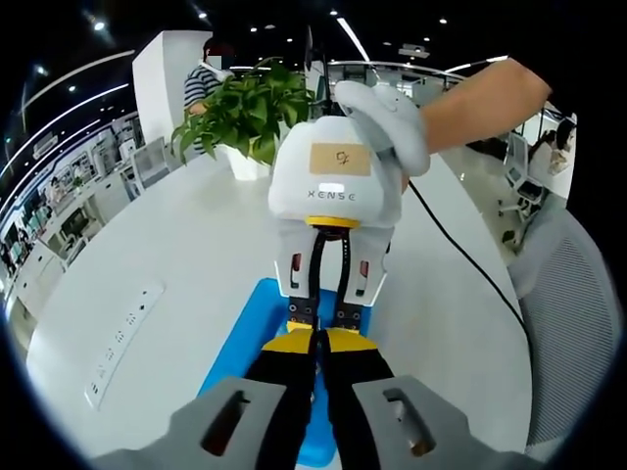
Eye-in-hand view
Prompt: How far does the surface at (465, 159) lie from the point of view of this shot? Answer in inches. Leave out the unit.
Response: 124.4

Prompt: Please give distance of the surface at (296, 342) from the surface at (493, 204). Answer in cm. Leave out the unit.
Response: 284.5

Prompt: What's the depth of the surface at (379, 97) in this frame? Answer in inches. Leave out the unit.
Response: 2.9

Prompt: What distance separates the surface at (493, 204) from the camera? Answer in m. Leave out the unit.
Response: 1.867

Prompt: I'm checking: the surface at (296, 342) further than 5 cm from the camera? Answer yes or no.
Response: Yes

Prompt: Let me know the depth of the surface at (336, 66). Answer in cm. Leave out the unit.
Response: 433.5

